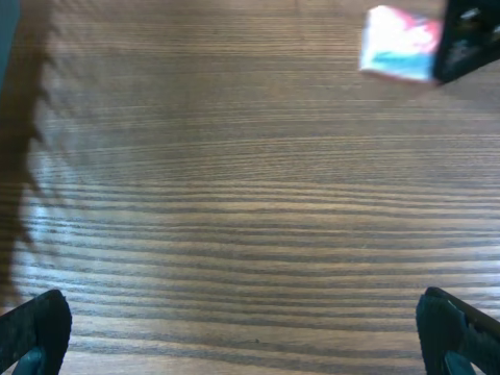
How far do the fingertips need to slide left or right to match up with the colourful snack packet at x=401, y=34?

About 5.6 inches to the right, I think.

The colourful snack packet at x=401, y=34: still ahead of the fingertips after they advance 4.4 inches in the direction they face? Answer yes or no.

yes

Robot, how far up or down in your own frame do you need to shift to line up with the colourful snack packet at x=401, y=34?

Moving 2.5 inches up aligns it.

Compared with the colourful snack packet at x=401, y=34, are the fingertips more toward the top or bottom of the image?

The fingertips are closer to the bottom edge than the colourful snack packet at x=401, y=34.

